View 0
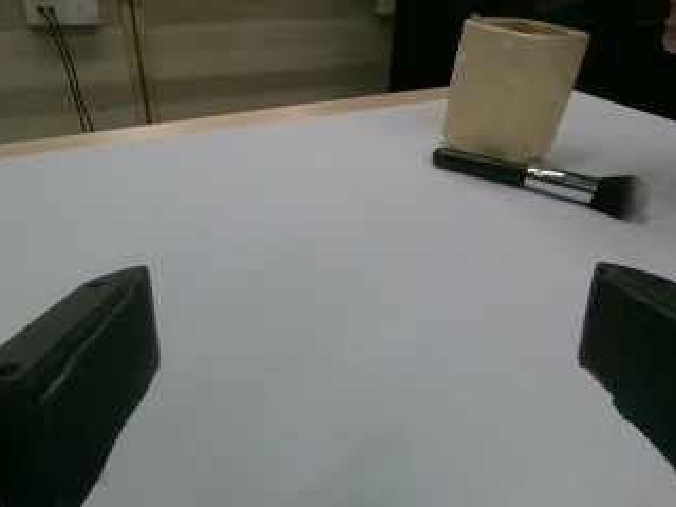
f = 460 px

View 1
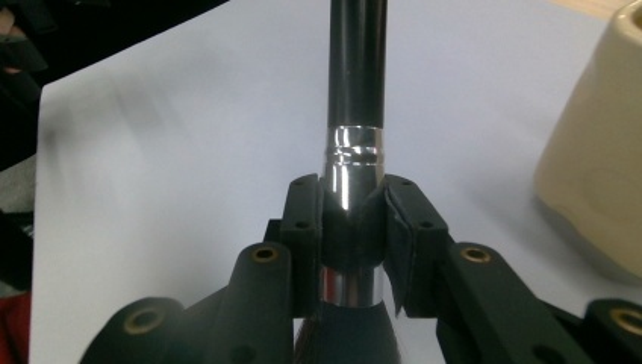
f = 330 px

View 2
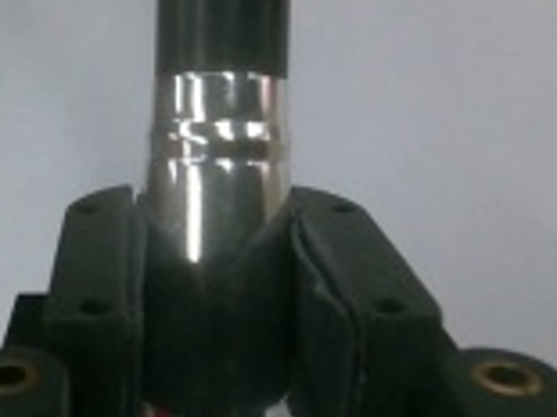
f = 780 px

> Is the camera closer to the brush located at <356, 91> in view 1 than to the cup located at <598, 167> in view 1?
Yes.
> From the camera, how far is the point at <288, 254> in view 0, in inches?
11 inches, roughly.
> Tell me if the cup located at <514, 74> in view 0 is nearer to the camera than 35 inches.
Yes.
